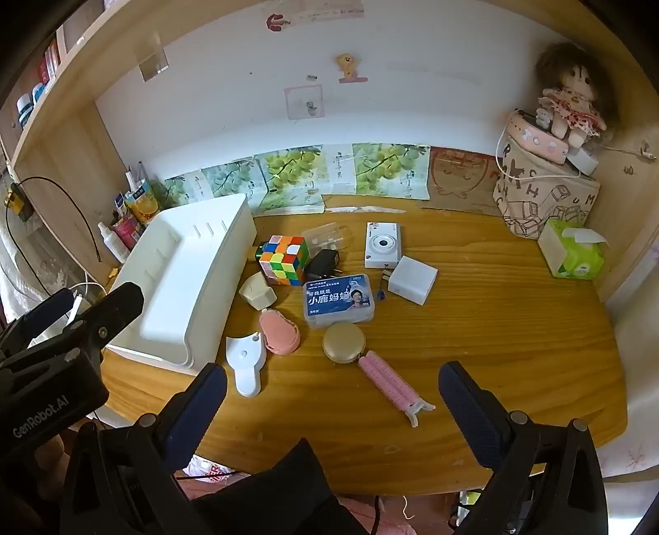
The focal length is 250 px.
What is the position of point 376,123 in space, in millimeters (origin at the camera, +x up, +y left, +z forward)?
(311, -80, 394)

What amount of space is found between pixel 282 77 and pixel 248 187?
0.918 ft

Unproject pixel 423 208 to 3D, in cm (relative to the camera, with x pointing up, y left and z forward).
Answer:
(15.9, -17.2, 44.9)

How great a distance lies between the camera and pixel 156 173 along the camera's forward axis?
0.501 m

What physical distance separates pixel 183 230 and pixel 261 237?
198 mm

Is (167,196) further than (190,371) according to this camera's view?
Yes

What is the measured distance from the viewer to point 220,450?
0.815 ft

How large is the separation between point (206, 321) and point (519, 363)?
419 millimetres

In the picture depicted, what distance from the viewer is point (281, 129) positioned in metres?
0.421

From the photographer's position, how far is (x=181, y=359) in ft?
1.066

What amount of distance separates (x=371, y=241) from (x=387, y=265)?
1.83 inches

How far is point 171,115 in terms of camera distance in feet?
1.225

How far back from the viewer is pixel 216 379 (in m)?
0.095

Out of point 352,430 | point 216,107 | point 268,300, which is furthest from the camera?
point 216,107

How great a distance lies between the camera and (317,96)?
35.9cm

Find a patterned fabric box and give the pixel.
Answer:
[548, 202]

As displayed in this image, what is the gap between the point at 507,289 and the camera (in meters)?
0.330

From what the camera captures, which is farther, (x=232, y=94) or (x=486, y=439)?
(x=232, y=94)
